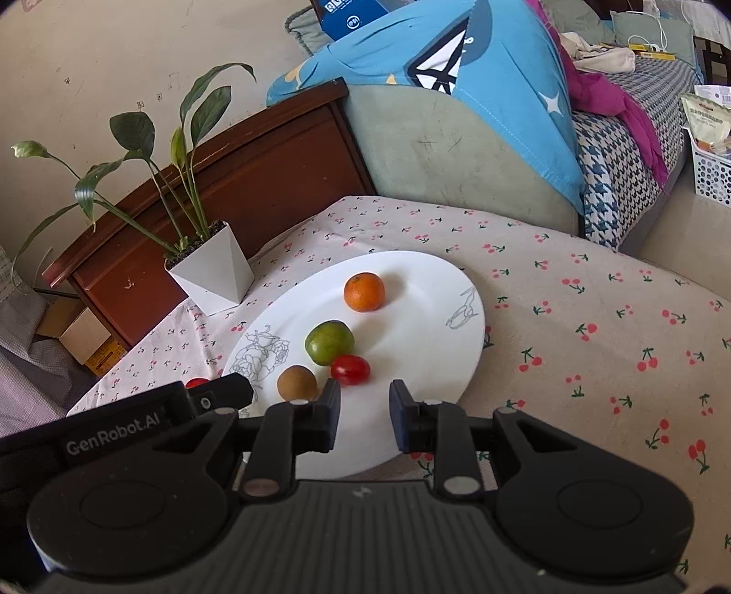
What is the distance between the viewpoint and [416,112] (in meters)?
0.343

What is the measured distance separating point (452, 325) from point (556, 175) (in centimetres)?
19.0

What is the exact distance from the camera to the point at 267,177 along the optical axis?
16.91 inches

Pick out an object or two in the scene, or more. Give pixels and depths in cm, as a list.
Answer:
- white plate (425,283): 25.2 cm
- red tomato (351,369): 20.6 cm
- blue cover (496,95): 24.4 cm
- green fruit (329,343): 21.9 cm
- brown kiwi (297,383): 19.9 cm
- white angular pot (213,270): 34.9 cm

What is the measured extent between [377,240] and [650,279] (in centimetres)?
26.2

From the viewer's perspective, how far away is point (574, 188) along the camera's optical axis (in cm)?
27.2

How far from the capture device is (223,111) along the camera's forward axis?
33.5 cm

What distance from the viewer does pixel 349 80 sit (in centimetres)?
39.8

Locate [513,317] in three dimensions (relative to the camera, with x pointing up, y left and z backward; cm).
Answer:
(-0.7, -10.0, -20.7)

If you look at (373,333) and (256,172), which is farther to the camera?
(256,172)

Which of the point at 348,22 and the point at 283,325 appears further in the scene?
the point at 348,22

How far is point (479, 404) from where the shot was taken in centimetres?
17.5

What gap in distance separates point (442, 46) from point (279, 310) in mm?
299

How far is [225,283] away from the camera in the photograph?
1.192 feet

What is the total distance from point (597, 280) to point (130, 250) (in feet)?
1.622

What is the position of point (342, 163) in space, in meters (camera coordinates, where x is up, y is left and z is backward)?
(0.215, 0.026, -0.479)

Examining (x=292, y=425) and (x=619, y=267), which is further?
(x=619, y=267)

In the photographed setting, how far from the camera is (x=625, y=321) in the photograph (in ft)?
0.538
